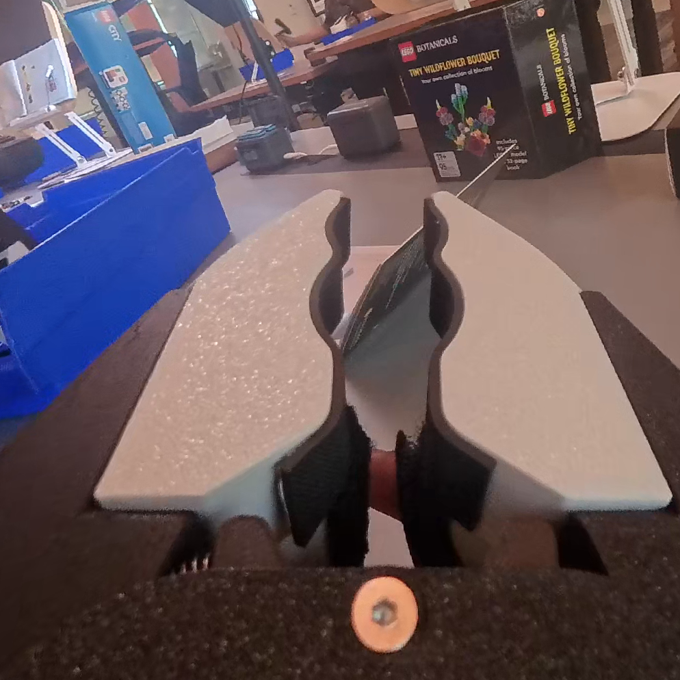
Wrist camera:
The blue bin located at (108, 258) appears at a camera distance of 427 mm.
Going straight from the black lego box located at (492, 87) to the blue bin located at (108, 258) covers 317 mm.
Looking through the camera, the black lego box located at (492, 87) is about 382 mm away.
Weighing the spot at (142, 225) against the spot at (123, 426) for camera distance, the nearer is the spot at (123, 426).
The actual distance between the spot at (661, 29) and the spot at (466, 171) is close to 3991 mm.
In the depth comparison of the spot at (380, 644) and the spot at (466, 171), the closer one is the spot at (380, 644).
